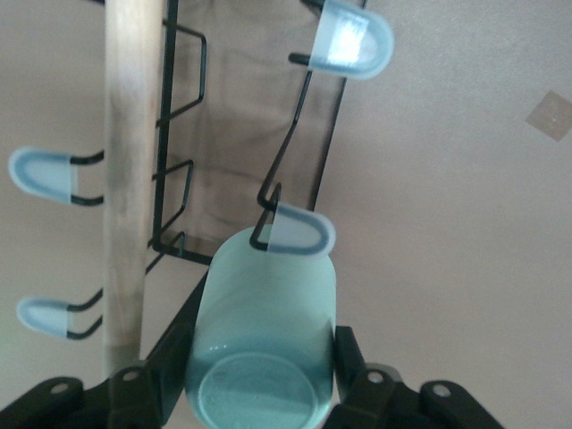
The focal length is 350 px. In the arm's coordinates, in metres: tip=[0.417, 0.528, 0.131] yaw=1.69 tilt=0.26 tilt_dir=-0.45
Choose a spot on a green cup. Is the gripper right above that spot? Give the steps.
Green cup: pixel (261, 332)
Spot straight below the gripper: (265, 341)
Gap right in the image ≈ 0.005 m
Gap up in the image ≈ 0.029 m
Image right, in the arm's axes = (cos(yaw), sin(yaw)) = (cos(1.69), sin(1.69)) = (-0.119, 0.993)
Image up, in the arm's axes = (-sin(yaw), cos(yaw)) = (-0.993, -0.119)
Move = gap right × image right + gap up × image up = 0.005 × (-0.119, 0.993) + 0.029 × (-0.993, -0.119) = (-0.029, 0.002) m
New position = tip + move = (0.417, 0.528) + (-0.029, 0.002) = (0.388, 0.530) m
Length of the move = √((-0.029)² + 0.002²) = 0.029 m
Lined up (within 0.02 m)? 0.029 ≥ 0.02, so no
